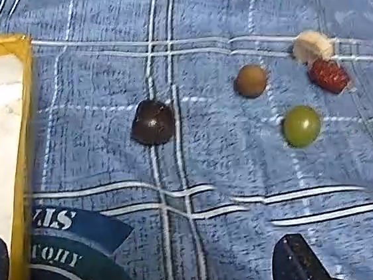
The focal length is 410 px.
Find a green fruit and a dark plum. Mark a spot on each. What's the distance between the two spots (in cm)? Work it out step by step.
Green fruit: at (300, 126), depth ≈ 23.4 cm
Dark plum: at (154, 121), depth ≈ 23.5 cm
Gap across the image ≈ 8.9 cm
Depth gap = 23.5 − 23.4 = 0.1 cm
Distance = √(gap across the image² + depth gap²) = √(8.9² + 0.1²) = 8.9 cm
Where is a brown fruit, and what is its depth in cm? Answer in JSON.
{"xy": [250, 81], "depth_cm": 26.2}
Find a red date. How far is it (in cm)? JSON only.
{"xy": [328, 74], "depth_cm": 26.8}
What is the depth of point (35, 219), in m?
0.211
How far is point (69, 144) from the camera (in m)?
0.245
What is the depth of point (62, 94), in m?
0.283
